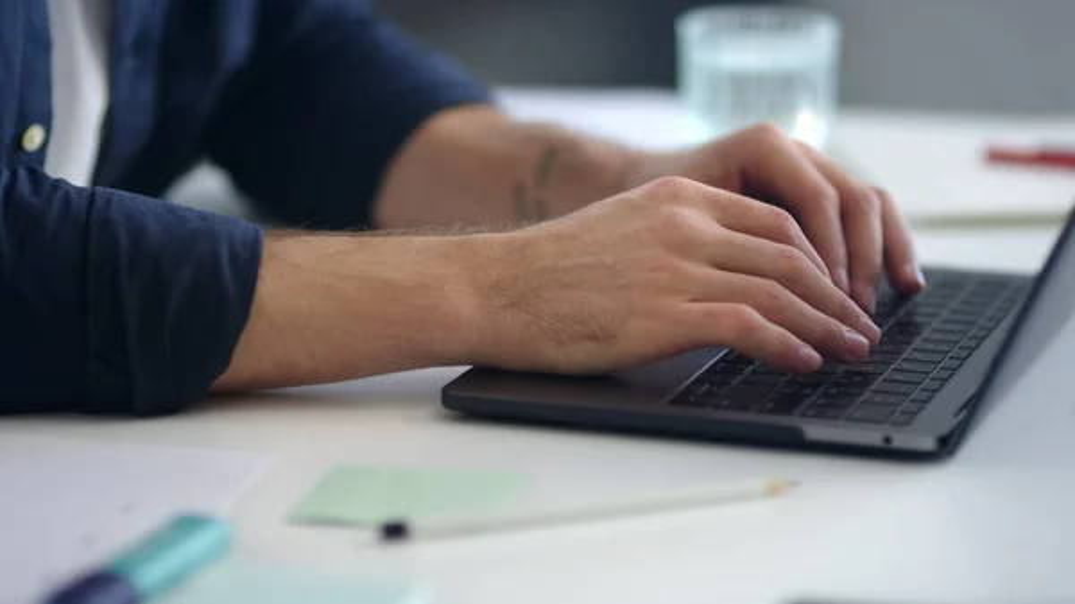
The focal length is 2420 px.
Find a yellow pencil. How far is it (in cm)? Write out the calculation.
Location: (584, 509)
Edge pixels: (380, 534), (796, 484)
Apparent size = √((796 - 380)² + (534 - 484)²) = 419 px
Physical size ≈ 15.6 cm
Depth = focal length × physical size / apparent size = 2420 × 15.6 / 419 = 90.1 cm
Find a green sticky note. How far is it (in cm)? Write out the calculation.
Location: (404, 495)
Edge pixels: (300, 502), (522, 486)
Apparent size = √((522 - 300)² + (502 - 486)²) = 223 px
Physical size ≈ 8.5 cm
Depth = focal length × physical size / apparent size = 2420 × 8.5 / 223 = 92.2 cm
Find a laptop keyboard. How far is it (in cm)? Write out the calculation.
Location: (887, 366)
Edge pixels: (672, 402), (1027, 287)
Apparent size = √((1027 - 672)² + (402 - 287)²) = 373 px
Physical size ≈ 15.7 cm
Depth = focal length × physical size / apparent size = 2420 × 15.7 / 373 = 101.9 cm
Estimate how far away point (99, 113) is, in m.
1.242
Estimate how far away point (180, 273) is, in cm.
100.1
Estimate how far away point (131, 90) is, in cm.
126.0
